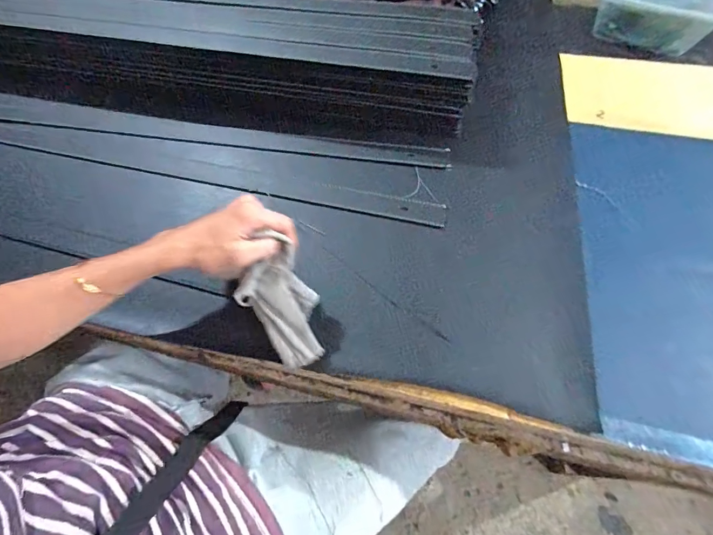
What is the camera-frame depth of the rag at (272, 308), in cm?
39.9
